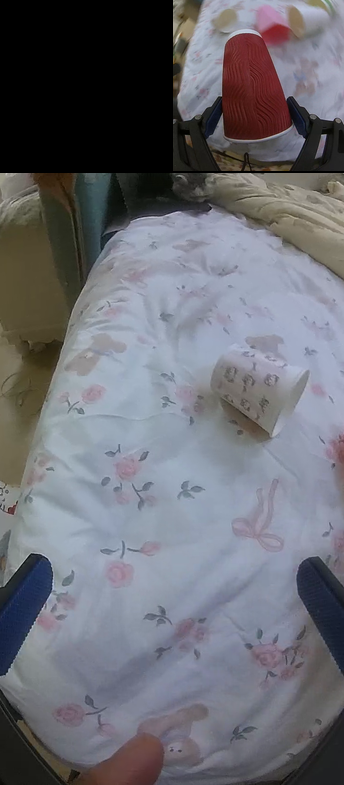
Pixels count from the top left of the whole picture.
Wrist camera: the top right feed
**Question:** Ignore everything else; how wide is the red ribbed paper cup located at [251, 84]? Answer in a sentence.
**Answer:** A grasp on the red ribbed paper cup located at [251, 84] requires a jaw opening of about 0.060 m.

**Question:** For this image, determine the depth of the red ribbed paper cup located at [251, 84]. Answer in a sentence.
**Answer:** The camera sees the red ribbed paper cup located at [251, 84] at a depth of 0.082 m.

